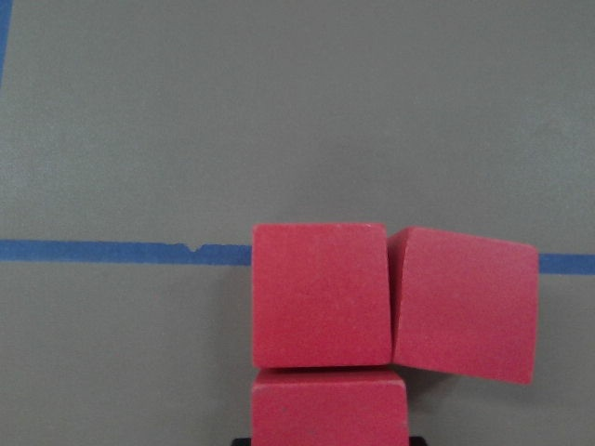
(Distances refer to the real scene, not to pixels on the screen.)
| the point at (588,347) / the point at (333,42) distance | 196 millimeters |
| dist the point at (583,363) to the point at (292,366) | 147 millimeters |
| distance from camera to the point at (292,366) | 152 millimeters |
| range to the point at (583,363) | 203 millimeters |
